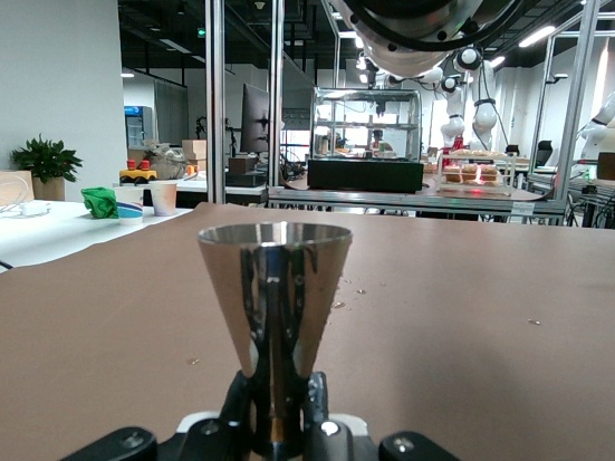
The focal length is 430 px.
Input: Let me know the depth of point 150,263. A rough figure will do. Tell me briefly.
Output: Estimated at 0.66 m.
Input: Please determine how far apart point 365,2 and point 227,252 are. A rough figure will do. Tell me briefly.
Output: 0.24 m or so.
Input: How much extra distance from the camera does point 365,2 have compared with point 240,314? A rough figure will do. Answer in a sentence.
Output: It's 0.17 m deeper.
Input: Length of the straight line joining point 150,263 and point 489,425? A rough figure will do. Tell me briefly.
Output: Close to 0.52 m.
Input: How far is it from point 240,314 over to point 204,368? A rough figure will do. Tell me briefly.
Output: About 0.27 m apart.
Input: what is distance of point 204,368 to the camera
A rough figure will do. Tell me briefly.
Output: Roughly 0.36 m from the viewpoint.
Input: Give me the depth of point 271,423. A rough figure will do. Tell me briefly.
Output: 0.12 m or so.
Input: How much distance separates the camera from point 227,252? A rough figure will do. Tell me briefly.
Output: 0.11 m, roughly.
